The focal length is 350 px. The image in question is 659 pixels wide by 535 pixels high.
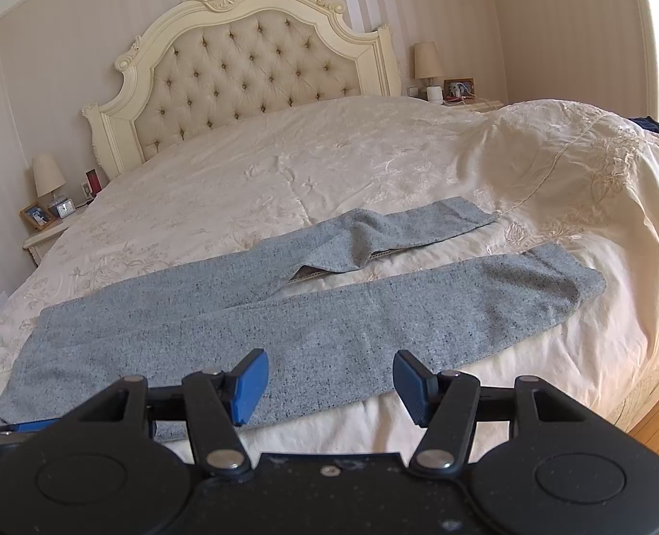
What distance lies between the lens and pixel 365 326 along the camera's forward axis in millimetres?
403

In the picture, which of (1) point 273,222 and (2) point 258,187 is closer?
(1) point 273,222

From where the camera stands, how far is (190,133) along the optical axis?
6.126 ft

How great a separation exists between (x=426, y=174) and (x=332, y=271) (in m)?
0.421

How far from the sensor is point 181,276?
57.8 centimetres

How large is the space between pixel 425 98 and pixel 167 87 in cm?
160.5

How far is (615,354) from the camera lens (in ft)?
1.024

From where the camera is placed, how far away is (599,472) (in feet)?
0.138

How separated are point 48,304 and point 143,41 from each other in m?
1.719

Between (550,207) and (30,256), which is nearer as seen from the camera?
(550,207)

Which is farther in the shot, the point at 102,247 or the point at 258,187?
the point at 258,187

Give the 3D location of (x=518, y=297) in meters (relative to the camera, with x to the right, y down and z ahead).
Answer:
(0.229, 0.036, 0.392)

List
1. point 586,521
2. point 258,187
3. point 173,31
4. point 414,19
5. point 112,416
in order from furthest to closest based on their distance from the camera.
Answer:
point 414,19 > point 173,31 > point 258,187 > point 112,416 > point 586,521

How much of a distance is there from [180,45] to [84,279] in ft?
5.316

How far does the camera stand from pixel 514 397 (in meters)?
0.079

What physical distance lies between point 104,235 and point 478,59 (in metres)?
2.610

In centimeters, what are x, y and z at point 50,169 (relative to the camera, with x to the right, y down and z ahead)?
(-168.9, -59.2, 161.7)

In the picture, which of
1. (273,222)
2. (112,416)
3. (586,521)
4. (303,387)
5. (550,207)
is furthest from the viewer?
(273,222)

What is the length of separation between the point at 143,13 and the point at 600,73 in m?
2.569

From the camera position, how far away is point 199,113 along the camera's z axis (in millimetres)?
1832

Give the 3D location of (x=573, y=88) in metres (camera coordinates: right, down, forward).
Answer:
(1.446, -1.069, 1.564)

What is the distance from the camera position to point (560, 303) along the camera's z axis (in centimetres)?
36.0

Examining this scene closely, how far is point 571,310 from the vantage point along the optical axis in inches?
13.88
